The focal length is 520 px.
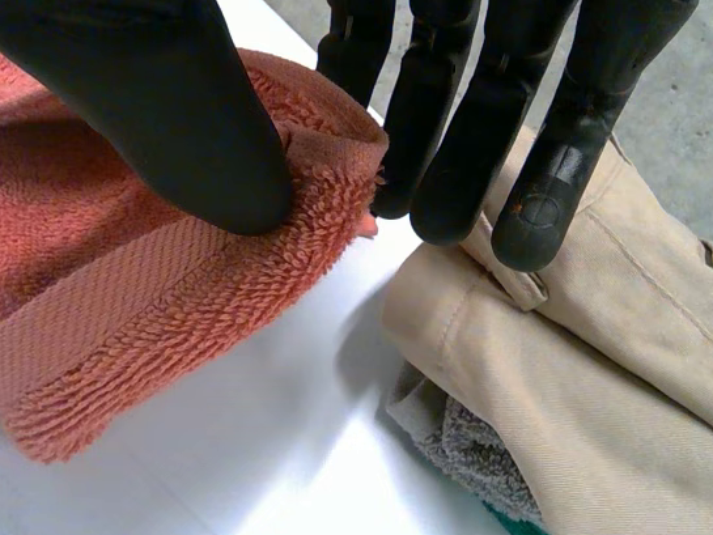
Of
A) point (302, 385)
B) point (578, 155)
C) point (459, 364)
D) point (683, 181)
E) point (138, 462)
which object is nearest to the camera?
point (578, 155)

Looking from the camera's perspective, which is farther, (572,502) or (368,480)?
(368,480)

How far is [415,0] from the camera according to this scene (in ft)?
0.41

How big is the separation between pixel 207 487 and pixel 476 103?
0.14 metres

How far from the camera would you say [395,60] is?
61.6cm

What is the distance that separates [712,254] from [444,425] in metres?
0.17

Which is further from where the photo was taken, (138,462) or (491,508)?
(491,508)

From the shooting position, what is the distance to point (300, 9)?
2.077 feet

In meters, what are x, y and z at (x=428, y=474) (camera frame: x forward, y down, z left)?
(0.235, 0.094, -0.033)

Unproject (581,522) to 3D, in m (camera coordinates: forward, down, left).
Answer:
(0.156, 0.078, -0.069)

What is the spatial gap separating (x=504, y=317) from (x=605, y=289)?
0.116 feet

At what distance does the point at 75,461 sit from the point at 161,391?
3.6cm

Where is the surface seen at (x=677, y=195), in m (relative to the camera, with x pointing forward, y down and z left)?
(0.567, -0.081, -0.362)

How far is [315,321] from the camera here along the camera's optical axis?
25.7 centimetres

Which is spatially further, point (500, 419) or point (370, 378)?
point (370, 378)

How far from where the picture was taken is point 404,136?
135mm

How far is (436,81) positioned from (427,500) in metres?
0.17

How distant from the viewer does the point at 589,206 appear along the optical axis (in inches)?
6.79

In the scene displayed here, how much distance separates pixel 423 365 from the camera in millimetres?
199

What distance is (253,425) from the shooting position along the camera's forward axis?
190 mm

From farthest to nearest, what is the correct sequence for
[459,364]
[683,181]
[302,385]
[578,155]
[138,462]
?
1. [683,181]
2. [302,385]
3. [459,364]
4. [138,462]
5. [578,155]

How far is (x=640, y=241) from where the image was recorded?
0.17 meters

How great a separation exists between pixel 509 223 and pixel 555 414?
0.293 feet
